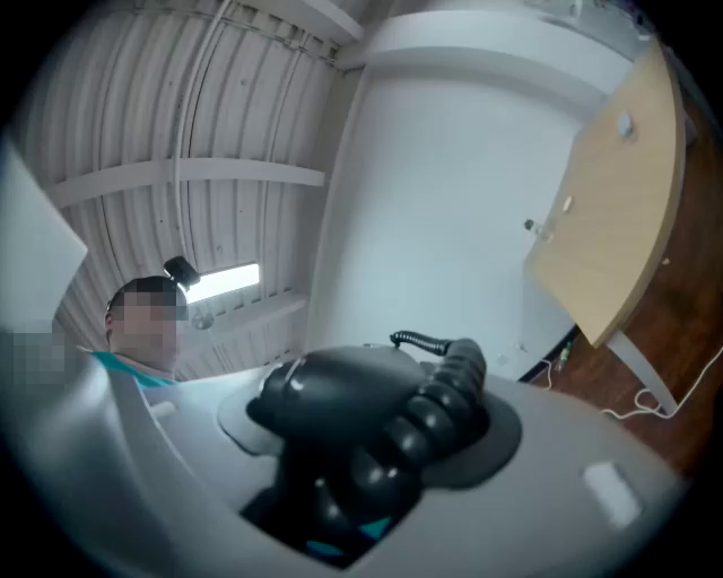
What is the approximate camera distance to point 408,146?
1.049 m

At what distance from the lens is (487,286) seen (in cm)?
105.3

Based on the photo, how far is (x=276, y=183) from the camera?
1.331 metres

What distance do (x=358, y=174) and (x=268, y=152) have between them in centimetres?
80.6

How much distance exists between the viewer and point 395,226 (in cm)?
131.7

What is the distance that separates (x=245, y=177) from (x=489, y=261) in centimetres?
181.9

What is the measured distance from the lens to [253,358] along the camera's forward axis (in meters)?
2.283

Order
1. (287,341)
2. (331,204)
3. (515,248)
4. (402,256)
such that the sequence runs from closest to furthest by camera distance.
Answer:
1. (515,248)
2. (402,256)
3. (331,204)
4. (287,341)

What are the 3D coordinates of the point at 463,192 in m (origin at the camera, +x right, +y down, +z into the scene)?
(0.664, -0.616, 0.965)

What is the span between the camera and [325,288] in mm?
2037

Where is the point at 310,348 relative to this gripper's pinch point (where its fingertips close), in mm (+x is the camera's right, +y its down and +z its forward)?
(-926, 1048, 2650)

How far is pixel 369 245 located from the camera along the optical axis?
4.958ft

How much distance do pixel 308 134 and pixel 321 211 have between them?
76.8cm

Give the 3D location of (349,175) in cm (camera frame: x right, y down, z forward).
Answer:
(-13.4, -99.4, 139.8)

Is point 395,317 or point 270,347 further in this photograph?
point 270,347

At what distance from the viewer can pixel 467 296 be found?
115.9cm

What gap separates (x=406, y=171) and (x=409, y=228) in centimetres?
44.4

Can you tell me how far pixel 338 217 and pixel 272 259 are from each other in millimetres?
867

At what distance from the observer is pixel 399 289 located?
1476 mm

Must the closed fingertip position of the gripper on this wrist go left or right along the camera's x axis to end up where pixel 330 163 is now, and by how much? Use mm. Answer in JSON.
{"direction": "left", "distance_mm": 301}

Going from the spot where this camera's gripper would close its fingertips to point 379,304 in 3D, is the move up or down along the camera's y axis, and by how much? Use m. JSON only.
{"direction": "down", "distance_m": 0.141}

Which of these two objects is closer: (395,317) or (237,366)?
(395,317)

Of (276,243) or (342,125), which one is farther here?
(276,243)

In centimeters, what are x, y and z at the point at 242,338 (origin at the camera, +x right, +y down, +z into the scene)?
(-162.4, 71.7, 193.3)

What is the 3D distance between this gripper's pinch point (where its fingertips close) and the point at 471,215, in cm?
124.9

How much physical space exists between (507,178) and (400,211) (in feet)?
2.586

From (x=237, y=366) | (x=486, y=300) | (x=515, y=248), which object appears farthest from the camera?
(x=237, y=366)
